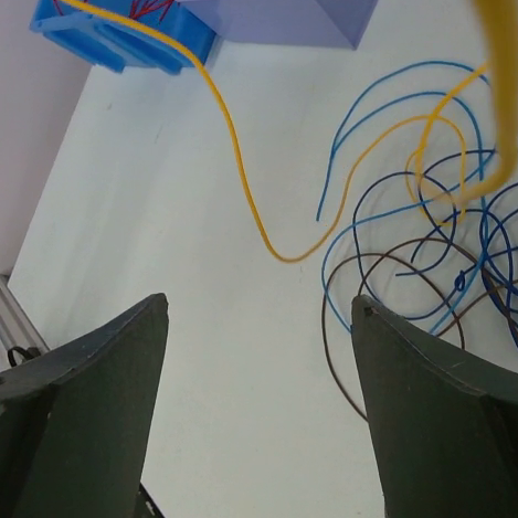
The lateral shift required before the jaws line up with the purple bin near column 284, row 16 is 20 mm to the right.
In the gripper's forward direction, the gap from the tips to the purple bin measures 283 mm.
